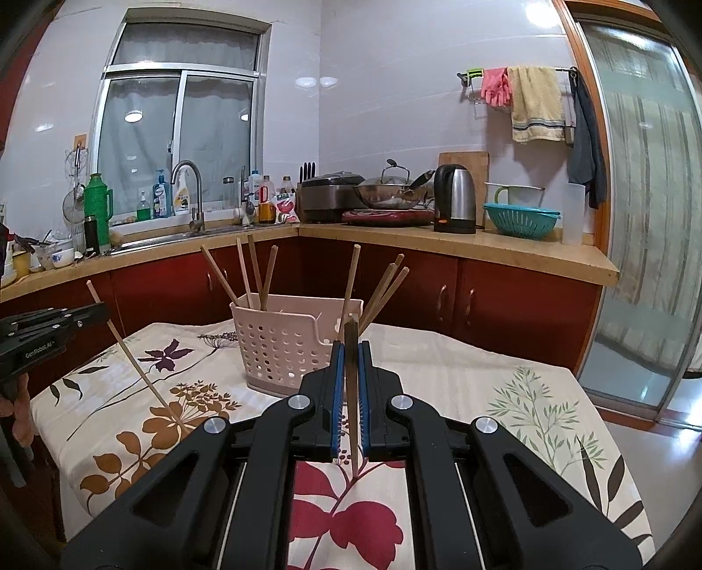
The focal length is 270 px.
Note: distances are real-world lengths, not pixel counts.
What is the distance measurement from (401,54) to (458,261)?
1.336 meters

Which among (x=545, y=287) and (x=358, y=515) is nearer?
(x=358, y=515)

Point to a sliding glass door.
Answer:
(650, 219)

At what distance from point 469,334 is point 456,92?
3.704ft

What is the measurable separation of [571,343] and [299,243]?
3.517 feet

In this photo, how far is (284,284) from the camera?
1154 millimetres

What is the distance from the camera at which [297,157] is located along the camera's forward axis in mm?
1670

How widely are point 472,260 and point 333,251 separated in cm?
54.2

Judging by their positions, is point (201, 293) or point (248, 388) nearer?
point (248, 388)

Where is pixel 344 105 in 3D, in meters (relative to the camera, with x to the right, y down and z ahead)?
(-0.052, -1.173, 1.523)

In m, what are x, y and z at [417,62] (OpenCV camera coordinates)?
(0.358, -1.198, 1.078)

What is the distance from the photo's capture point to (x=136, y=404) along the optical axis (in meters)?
0.309

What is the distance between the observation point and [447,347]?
0.545m

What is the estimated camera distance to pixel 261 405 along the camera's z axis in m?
0.362

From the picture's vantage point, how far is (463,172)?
779mm

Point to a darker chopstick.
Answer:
(353, 456)

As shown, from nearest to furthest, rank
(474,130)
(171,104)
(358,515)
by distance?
(358,515), (474,130), (171,104)

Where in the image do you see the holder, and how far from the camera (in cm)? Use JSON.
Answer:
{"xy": [281, 347], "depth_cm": 35.7}

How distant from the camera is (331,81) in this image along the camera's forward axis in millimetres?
1542

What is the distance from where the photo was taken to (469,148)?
1.061m
